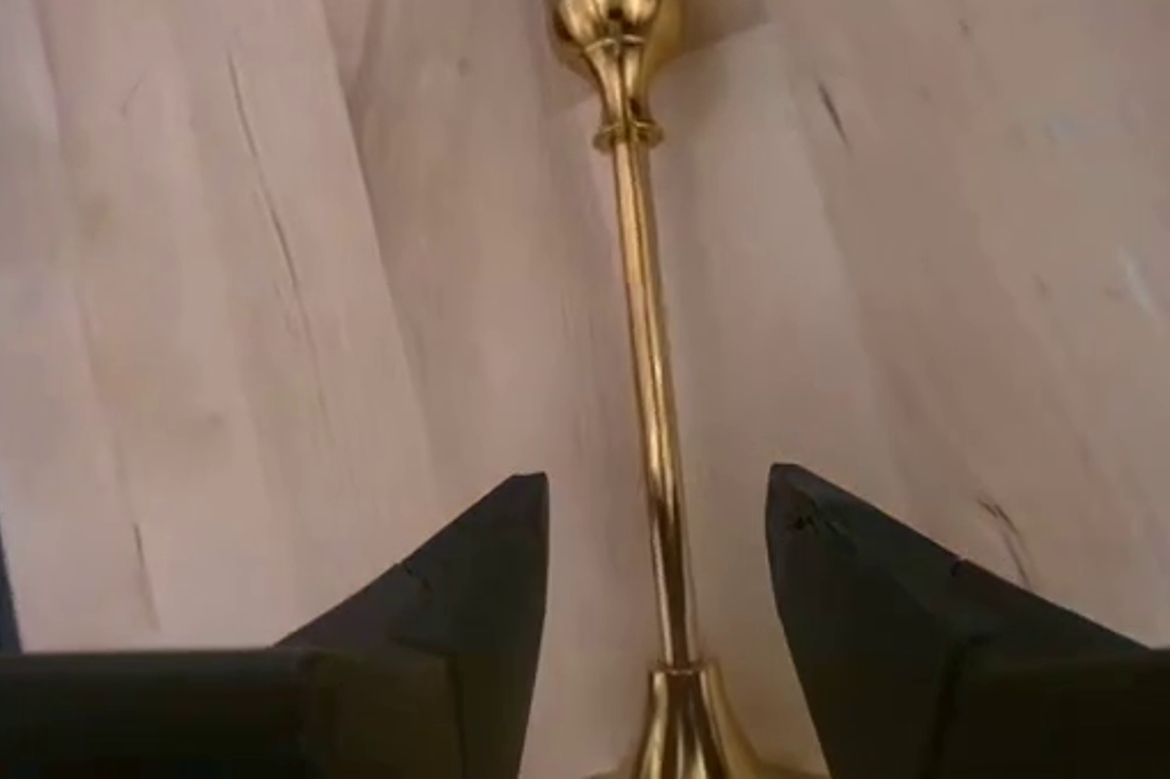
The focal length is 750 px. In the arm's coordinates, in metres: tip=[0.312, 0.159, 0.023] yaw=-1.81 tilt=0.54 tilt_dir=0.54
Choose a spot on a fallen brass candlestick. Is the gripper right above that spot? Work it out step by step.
Fallen brass candlestick: at (647, 414)
Going straight down, the gripper lands at: (724, 468)
Offset right in the image: about -0.009 m
Offset up in the image: about 0.011 m
Image right, in the arm's axes = (cos(yaw), sin(yaw)) = (cos(-1.81), sin(-1.81)) = (-0.237, -0.972)
Image up, in the arm's axes = (-sin(yaw), cos(yaw)) = (0.972, -0.237)
Move = offset right * image right + offset up * image up = -0.009 * (-0.237, -0.972) + 0.011 * (0.972, -0.237) = (0.013, 0.006) m
Target = tip + move = (0.312, 0.159) + (0.013, 0.006) = (0.325, 0.165) m
Distance to move = sqrt(0.013^2 + 0.006^2) = 0.014 m
Lined up (within 0.02 m)? 0.014 < 0.02, so yes
